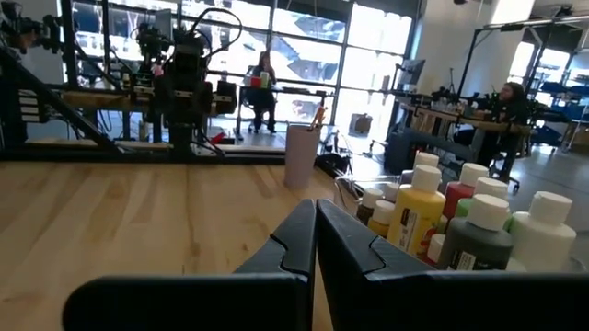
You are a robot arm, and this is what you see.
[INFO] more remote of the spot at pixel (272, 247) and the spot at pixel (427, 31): the spot at pixel (427, 31)
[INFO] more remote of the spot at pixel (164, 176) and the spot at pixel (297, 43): the spot at pixel (297, 43)
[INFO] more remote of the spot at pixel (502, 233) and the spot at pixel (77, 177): the spot at pixel (77, 177)
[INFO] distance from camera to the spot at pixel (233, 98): 57.1 cm
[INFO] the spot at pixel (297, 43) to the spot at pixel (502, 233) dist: 478.0 cm
